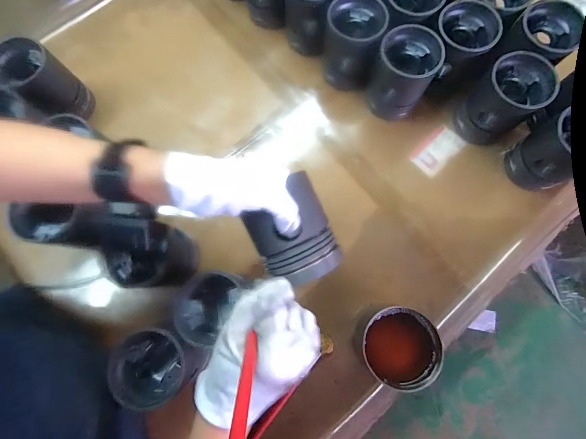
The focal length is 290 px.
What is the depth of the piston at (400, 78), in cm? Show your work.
Edge pixels: (421, 25), (391, 120)
True size ~ 16.3 cm
Apparent size = sqrt((421 - 391)**2 + (120 - 25)**2) = 100 px
Distance = focal length * true size / apparent size = 290 * 16.3 / 100 = 47.3 cm
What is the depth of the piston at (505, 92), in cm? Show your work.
Edge pixels: (464, 140), (545, 59)
True size ~ 18.2 cm
Apparent size = sqrt((545 - 464)**2 + (140 - 59)**2) = 115 px
Distance = focal length * true size / apparent size = 290 * 18.2 / 115 = 45.9 cm
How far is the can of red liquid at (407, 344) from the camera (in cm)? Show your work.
Edge pixels: (403, 306), (403, 392)
True size ~ 11.8 cm
Apparent size = 392 - 306 = 86 px
Distance = focal length * true size / apparent size = 290 * 11.8 / 86 = 39.8 cm
